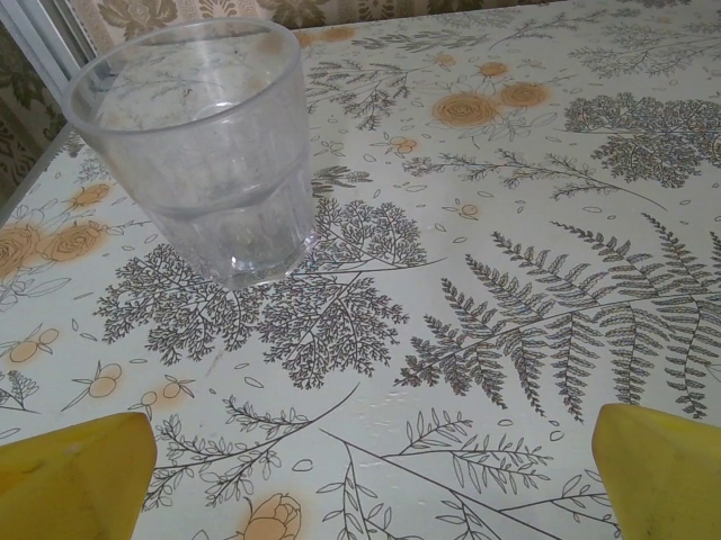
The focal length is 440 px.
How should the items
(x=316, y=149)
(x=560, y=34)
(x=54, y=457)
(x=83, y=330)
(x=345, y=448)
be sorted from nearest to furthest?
(x=54, y=457), (x=345, y=448), (x=83, y=330), (x=316, y=149), (x=560, y=34)

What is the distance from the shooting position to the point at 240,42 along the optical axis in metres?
0.180

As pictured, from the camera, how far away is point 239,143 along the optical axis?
0.483ft

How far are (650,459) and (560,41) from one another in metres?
0.338

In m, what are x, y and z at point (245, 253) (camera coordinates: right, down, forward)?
(-0.053, -0.008, 0.194)

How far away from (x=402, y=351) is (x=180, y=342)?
0.313ft

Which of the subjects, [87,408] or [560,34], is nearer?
[87,408]

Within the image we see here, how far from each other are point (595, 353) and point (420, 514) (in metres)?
0.089

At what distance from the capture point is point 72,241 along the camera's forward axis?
0.237 meters

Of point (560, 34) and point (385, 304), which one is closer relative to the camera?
point (385, 304)

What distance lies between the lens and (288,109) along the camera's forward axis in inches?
5.98

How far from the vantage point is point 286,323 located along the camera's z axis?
189mm

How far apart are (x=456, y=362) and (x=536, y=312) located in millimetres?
41

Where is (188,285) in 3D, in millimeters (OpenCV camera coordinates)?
(-84, 7, 209)

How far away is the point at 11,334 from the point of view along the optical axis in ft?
0.657

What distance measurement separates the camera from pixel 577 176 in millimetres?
230

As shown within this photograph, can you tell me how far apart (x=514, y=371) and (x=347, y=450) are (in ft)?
0.224

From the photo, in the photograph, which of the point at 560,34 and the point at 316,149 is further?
the point at 560,34

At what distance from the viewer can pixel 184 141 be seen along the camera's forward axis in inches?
5.41

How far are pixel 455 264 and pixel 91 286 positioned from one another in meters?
0.177

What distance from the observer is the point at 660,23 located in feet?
1.079

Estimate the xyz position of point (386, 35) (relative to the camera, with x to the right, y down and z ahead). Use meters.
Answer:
(0.019, -0.195, 0.362)

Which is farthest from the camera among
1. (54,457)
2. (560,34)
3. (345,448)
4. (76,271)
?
(560,34)
